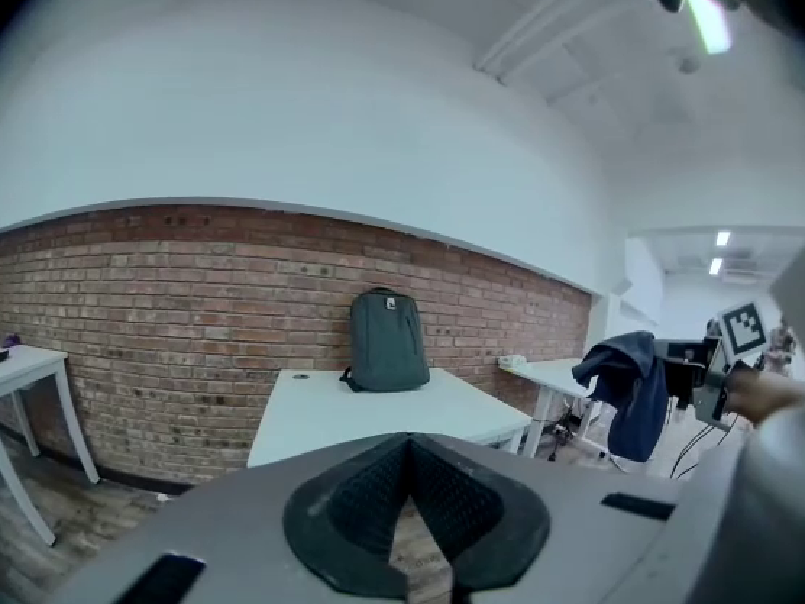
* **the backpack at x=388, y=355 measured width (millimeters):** 265
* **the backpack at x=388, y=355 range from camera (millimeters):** 763
